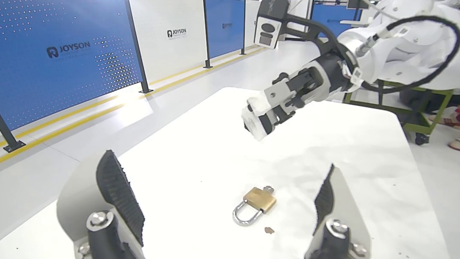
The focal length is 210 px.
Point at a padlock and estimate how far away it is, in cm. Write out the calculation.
Pixel: (261, 199)
Endpoints: (245, 195), (262, 213)
Apparent span = sqrt((262 - 245)^2 + (213 - 195)^2) = 25 px
True span ≈ 4.0 cm
Distance from the camera = focal length * true span / apparent span = 210 * 4.0 / 25 = 33.6 cm
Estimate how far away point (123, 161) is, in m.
0.43
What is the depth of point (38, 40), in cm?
148.3
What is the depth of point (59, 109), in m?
1.79
